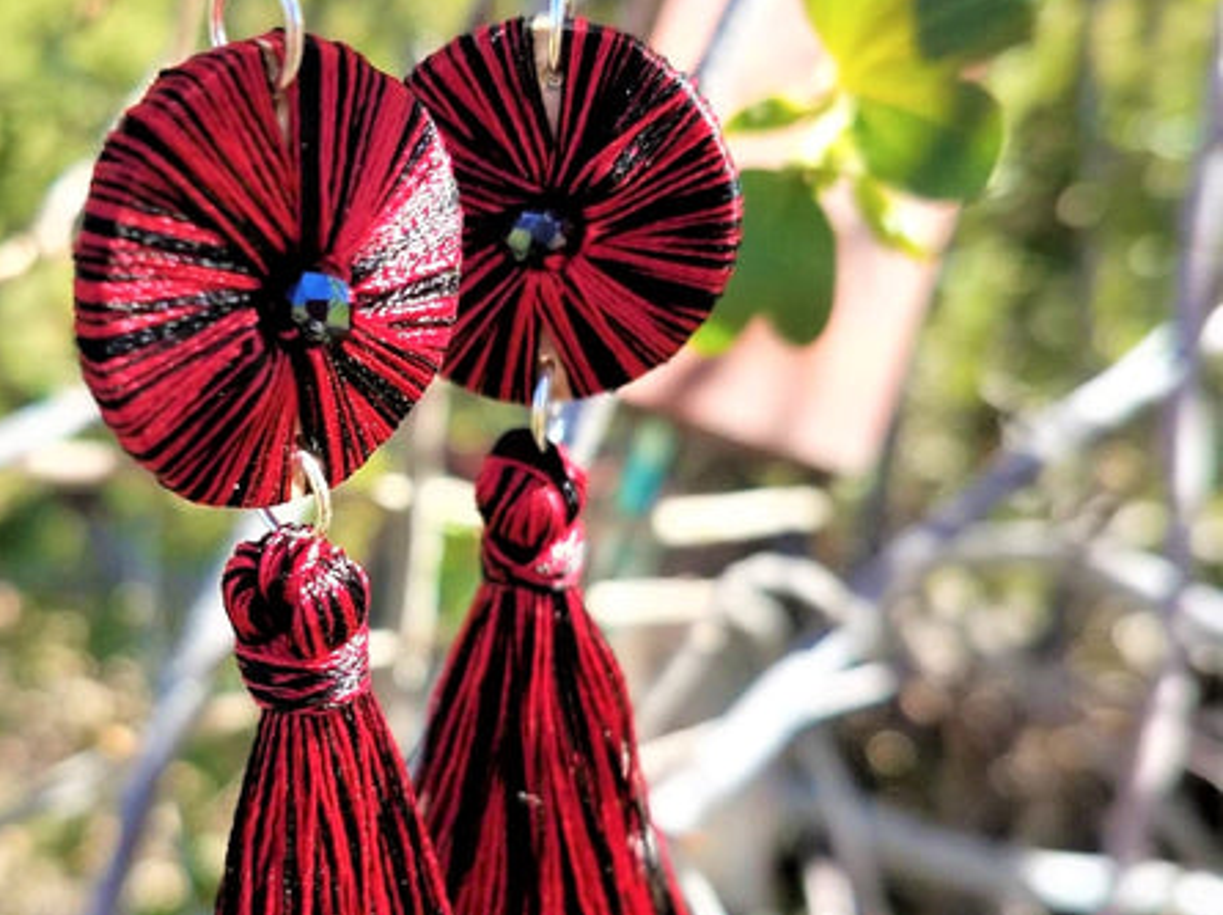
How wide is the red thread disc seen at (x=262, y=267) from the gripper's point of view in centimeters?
Close to 2.3 centimetres.
